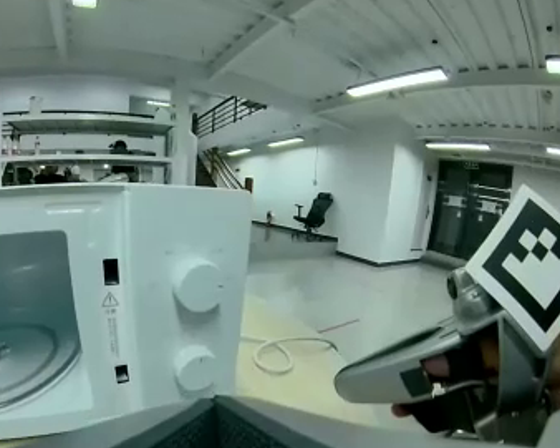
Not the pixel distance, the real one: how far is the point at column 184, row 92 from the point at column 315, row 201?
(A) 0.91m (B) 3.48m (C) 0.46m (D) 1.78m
B
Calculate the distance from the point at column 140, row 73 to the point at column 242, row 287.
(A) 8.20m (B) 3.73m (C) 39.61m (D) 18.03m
B
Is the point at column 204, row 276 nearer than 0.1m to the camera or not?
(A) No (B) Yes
A
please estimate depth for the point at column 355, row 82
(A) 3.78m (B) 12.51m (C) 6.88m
A
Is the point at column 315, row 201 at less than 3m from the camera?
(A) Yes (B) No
B
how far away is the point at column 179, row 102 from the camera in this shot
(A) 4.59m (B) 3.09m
B
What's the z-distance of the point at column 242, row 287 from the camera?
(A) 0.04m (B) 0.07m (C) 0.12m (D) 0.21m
D
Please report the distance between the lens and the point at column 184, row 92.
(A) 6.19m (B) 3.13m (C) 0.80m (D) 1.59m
B
